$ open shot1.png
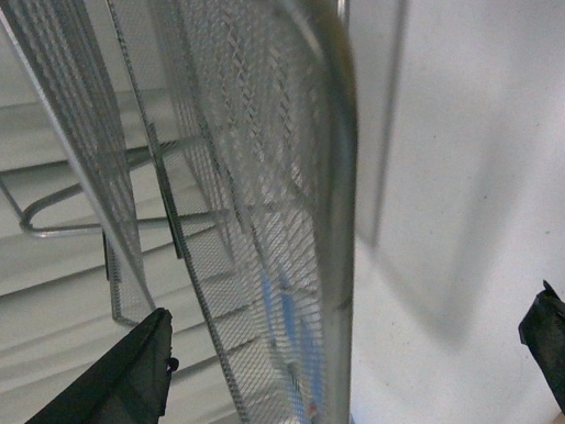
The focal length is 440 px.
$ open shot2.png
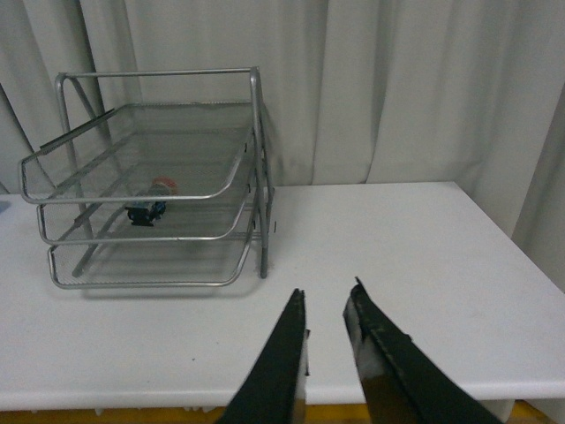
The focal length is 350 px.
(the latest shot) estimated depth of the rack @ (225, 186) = 38 centimetres
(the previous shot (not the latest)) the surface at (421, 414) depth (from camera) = 33 centimetres
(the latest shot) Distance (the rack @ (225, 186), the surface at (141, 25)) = 38 centimetres
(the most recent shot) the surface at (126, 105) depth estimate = 63 centimetres
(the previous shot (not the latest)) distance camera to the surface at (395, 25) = 22 centimetres
